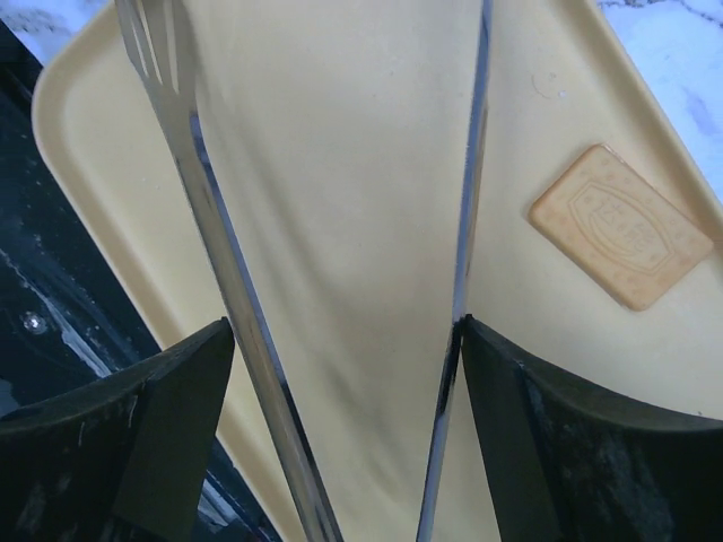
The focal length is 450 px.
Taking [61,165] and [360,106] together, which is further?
[61,165]

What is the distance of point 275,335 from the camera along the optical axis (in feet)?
0.67

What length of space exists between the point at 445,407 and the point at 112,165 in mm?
192

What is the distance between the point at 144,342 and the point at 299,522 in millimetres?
118

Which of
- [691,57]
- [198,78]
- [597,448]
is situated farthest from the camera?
[198,78]

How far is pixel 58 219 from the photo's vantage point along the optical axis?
226mm

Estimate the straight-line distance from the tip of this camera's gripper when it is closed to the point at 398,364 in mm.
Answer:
53

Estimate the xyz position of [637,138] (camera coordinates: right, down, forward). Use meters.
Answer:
(0.099, -0.049, 0.159)

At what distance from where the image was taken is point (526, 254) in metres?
0.17

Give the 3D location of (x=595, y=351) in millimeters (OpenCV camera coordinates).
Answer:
(91, 31, 174)

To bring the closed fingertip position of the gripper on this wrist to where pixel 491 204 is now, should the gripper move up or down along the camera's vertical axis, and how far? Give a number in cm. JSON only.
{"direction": "up", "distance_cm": 4.7}

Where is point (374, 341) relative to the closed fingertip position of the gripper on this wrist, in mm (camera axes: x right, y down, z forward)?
(10, 10, 46)

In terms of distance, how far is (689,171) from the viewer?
0.501 ft

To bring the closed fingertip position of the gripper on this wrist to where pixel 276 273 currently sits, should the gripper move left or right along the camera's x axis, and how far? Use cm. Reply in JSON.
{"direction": "left", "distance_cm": 3.4}

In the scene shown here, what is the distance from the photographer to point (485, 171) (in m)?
0.17

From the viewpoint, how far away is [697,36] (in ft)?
0.51

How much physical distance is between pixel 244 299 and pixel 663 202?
0.564ft

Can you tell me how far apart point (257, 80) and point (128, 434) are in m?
0.16

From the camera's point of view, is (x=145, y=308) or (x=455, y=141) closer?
(x=455, y=141)

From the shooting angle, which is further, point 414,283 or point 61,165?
point 61,165

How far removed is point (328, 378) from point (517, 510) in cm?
11.8

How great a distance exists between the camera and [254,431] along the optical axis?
21.4 cm

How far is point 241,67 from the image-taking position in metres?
0.19

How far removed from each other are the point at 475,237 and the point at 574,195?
0.129 feet

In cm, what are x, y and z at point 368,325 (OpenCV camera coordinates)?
(0.2, 2.3, 19.4)

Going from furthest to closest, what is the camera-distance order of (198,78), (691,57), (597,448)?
(198,78) > (691,57) > (597,448)

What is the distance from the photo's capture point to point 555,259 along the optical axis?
173mm
